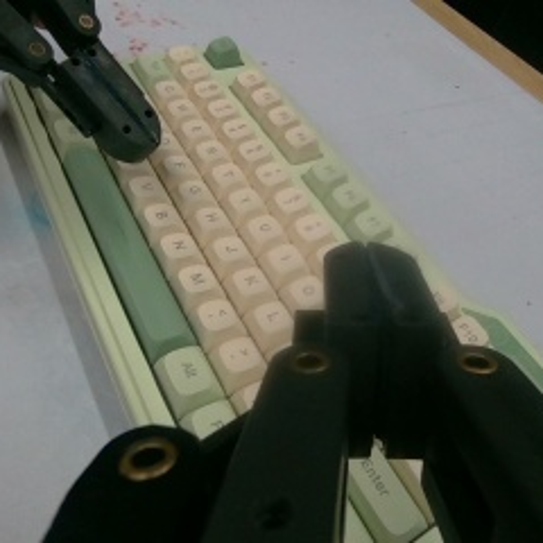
will need to grip the green space bar, how wide is it
Answer:
Roughly 1.6 centimeters
Between the keyboard at pixel (x=200, y=229) and the green space bar at pixel (x=161, y=326), what's the distance?
Answer:
Roughly 5.1 centimeters
